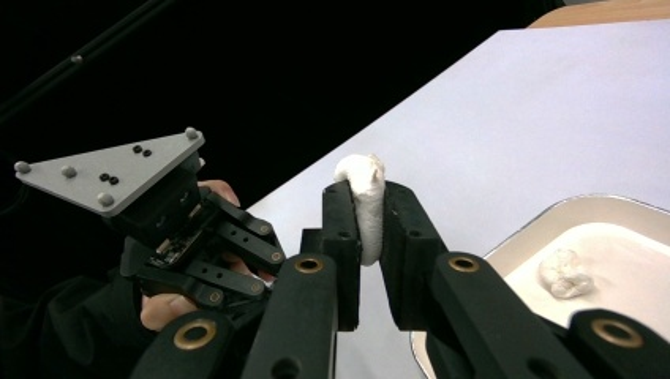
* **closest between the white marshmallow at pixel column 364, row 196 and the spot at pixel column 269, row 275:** The white marshmallow at pixel column 364, row 196.
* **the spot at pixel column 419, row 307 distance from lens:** 81 mm.
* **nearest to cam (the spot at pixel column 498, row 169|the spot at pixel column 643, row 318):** The spot at pixel column 643, row 318.
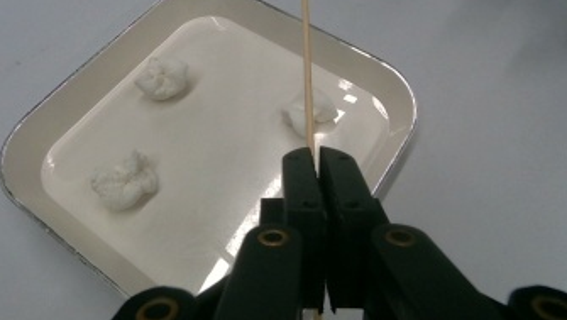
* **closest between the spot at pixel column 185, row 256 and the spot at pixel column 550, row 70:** The spot at pixel column 185, row 256.
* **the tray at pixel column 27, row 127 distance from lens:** 166 mm.
